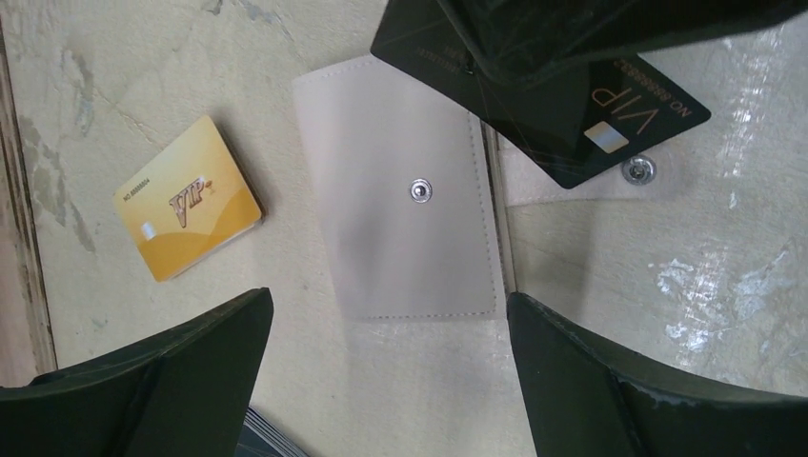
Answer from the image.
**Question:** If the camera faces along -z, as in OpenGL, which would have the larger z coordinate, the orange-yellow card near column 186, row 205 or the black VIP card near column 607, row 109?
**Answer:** the black VIP card

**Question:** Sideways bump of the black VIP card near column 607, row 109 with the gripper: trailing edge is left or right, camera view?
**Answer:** left

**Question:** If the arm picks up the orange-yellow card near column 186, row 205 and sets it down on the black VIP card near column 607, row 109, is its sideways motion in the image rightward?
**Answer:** yes

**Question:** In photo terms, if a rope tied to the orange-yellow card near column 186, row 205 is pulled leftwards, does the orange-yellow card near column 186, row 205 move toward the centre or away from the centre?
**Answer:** away from the centre

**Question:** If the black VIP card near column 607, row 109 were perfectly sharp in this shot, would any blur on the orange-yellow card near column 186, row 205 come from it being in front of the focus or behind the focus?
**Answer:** behind the focus

